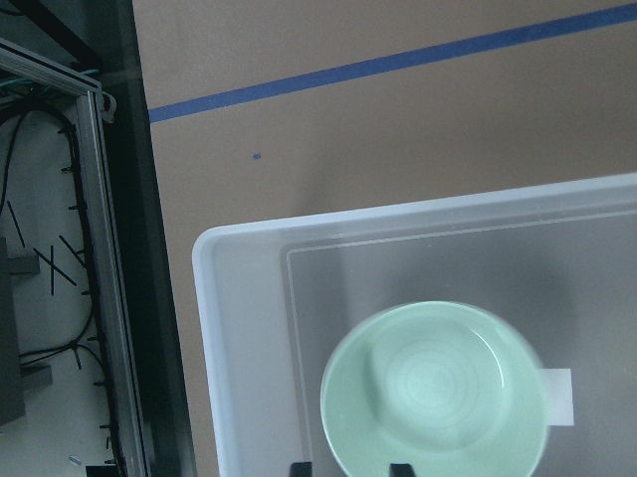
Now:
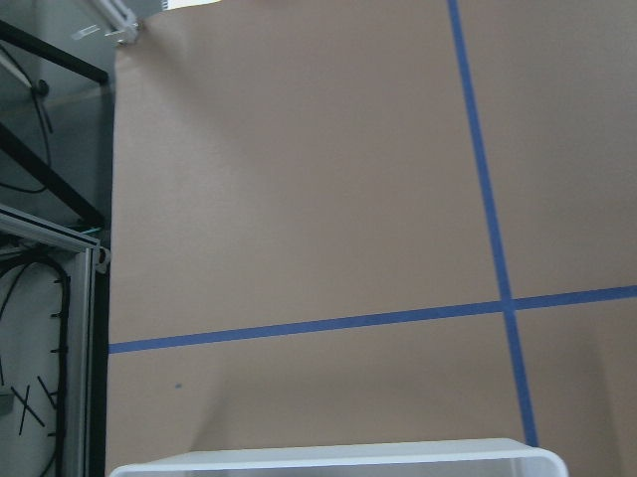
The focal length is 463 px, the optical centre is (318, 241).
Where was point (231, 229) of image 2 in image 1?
out of view
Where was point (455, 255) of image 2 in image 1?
out of view
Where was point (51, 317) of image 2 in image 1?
[62, 172]
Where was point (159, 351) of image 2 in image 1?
[223, 111]
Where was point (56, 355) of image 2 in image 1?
[75, 212]
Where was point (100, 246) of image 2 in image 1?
[101, 91]
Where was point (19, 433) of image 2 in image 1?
[51, 293]
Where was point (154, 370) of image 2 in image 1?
[220, 137]
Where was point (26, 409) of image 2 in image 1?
[54, 269]
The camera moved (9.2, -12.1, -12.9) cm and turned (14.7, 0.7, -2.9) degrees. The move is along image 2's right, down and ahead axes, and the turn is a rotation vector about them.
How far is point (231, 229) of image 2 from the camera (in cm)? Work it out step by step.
Match in image 1: out of view, so can't triangulate
Estimated depth ≈ 48.4 cm
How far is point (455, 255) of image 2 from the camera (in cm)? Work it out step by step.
Match in image 1: out of view, so can't triangulate
Estimated depth ≈ 43.2 cm
